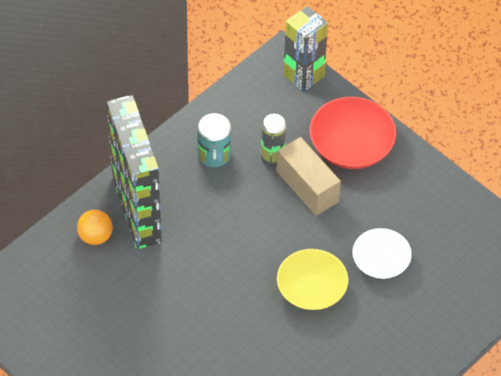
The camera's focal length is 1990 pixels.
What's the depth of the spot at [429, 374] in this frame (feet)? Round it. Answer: 14 feet
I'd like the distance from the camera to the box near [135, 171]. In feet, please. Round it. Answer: 13 feet
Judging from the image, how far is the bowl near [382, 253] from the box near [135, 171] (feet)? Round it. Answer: 2 feet
